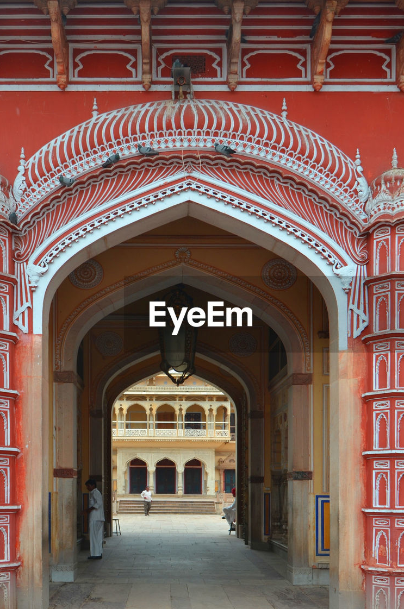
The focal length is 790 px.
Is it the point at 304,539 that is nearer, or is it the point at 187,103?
the point at 187,103

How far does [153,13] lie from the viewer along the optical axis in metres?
6.25

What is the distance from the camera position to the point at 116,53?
6471 mm

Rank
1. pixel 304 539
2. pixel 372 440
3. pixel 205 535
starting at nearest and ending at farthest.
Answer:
pixel 372 440
pixel 304 539
pixel 205 535

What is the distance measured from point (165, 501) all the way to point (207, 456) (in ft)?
11.9

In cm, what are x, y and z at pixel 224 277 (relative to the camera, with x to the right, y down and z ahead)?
(25, -30, 870)

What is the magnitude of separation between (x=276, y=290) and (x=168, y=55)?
3.05 meters

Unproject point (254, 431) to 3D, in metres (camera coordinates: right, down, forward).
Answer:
(0.73, 1.78, 11.17)

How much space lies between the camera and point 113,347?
11565 millimetres

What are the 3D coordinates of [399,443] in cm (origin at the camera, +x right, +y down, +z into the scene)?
(145, 101, 580)

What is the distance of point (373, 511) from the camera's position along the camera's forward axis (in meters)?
5.83

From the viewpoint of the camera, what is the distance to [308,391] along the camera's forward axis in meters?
8.35

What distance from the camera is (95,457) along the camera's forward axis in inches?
441

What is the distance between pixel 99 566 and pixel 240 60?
591 centimetres

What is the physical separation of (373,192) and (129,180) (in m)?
1.93

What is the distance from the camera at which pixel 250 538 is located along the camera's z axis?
11204 millimetres

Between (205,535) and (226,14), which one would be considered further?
(205,535)

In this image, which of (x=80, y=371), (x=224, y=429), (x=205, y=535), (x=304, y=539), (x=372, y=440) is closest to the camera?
(x=372, y=440)

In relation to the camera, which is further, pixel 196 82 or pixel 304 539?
pixel 304 539

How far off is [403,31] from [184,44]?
175 centimetres

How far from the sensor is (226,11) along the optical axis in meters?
6.20

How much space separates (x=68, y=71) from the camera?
20.9 feet

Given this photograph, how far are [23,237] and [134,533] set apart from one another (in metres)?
9.82
